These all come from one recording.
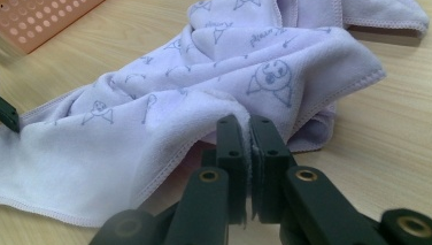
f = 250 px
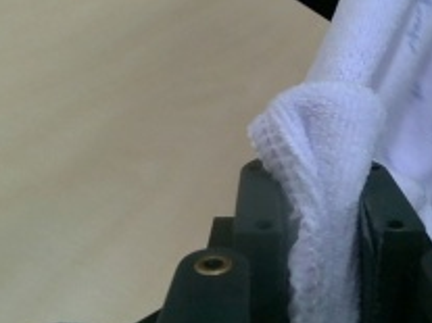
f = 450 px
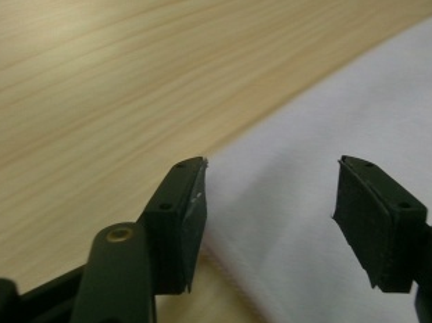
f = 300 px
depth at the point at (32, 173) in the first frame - 22.5 cm.
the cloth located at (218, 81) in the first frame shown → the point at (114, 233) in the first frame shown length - 11.0 cm.
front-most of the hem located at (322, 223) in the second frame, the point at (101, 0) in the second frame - The hem located at (322, 223) in the second frame.
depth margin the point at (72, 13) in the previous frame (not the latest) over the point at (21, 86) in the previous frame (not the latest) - 6.5 cm.
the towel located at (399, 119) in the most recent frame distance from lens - 17.8 cm.
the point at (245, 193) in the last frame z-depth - 14.1 cm.
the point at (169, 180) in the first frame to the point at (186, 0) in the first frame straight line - 29.1 cm.
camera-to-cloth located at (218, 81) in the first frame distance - 14.9 cm.
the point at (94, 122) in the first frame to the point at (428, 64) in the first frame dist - 26.6 cm.
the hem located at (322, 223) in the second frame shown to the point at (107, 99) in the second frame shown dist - 21.4 cm.
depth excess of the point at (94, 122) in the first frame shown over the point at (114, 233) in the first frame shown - 14.5 cm.
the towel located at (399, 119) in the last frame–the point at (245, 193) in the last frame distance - 11.5 cm.
